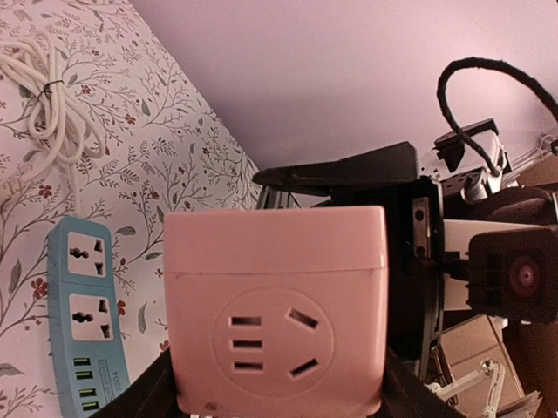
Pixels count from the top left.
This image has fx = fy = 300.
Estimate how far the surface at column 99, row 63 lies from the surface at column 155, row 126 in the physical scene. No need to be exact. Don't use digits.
thirteen centimetres
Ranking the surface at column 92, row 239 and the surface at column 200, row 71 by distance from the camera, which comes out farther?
the surface at column 200, row 71
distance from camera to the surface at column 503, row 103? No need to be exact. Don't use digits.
fifty-seven centimetres
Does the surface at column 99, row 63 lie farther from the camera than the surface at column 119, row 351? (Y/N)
Y
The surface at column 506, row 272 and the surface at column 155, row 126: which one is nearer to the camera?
the surface at column 506, row 272
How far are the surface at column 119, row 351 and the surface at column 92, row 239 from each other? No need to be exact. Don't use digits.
nine centimetres
